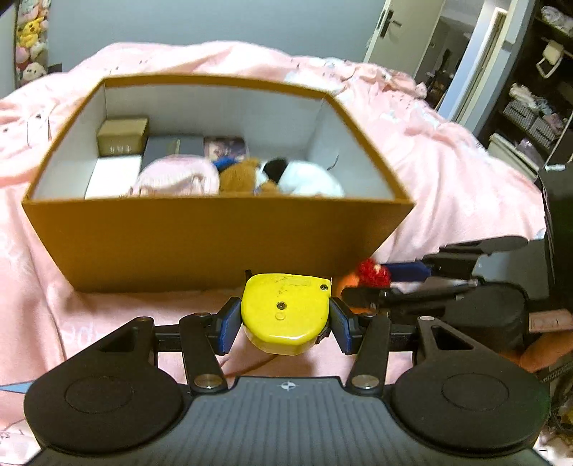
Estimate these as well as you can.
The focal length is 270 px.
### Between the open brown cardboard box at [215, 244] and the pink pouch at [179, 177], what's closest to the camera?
The open brown cardboard box.

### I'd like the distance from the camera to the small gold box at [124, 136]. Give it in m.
0.249 metres.

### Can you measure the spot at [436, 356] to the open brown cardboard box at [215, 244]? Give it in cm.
15.5 centimetres.

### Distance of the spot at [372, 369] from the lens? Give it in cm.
6.6 centimetres.

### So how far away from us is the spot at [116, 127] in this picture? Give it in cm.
24.8 centimetres.

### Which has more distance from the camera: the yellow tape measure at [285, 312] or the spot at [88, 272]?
The spot at [88, 272].

